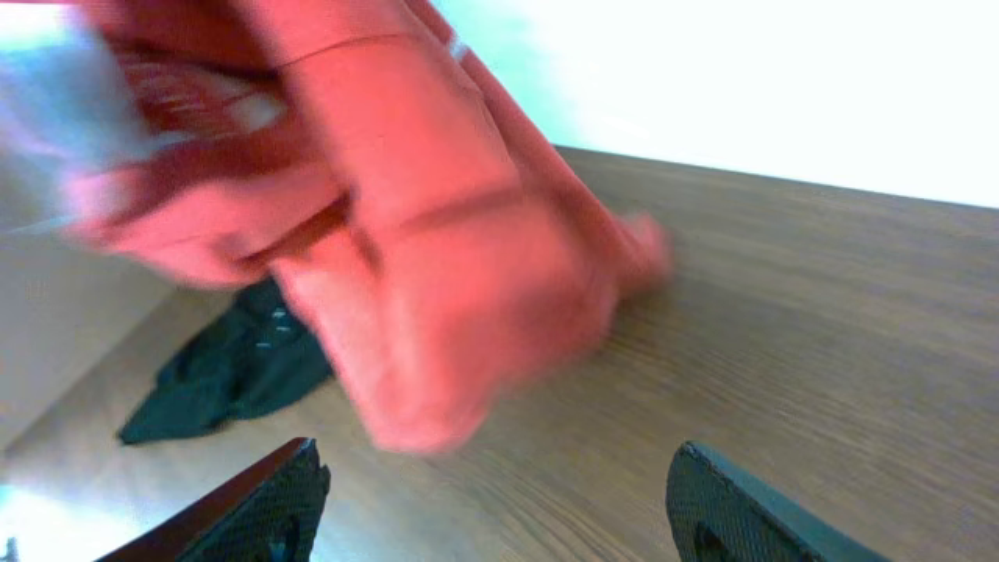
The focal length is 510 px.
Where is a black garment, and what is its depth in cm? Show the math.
Pixel: (252, 364)
Endpoints: (136, 442), (300, 323)
Span in the image = sqrt((300 - 136)**2 + (442 - 323)**2) = 203 px
Actual span ~ 25.9 cm
Depth = focal length * actual span / span in the image = 510 * 25.9 / 203 = 65.1 cm
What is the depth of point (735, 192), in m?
0.522
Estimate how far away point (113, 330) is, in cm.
83.3
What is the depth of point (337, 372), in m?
0.583
